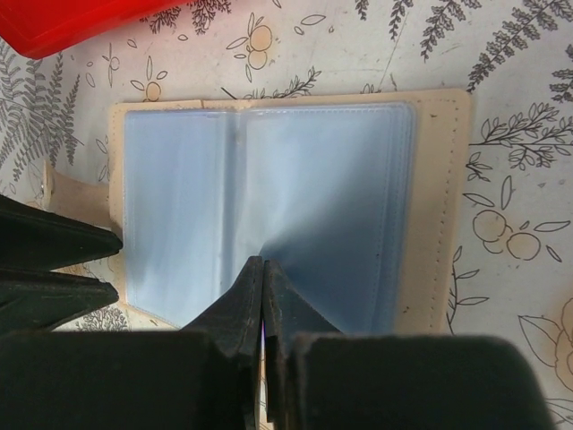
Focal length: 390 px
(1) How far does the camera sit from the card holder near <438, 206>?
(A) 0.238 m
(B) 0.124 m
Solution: (B) 0.124 m
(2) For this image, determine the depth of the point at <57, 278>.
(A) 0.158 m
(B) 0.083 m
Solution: (A) 0.158 m
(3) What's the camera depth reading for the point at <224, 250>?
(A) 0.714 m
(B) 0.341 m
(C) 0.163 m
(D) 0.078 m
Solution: (C) 0.163 m
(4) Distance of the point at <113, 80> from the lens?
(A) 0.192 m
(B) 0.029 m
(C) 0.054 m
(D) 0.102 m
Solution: (A) 0.192 m
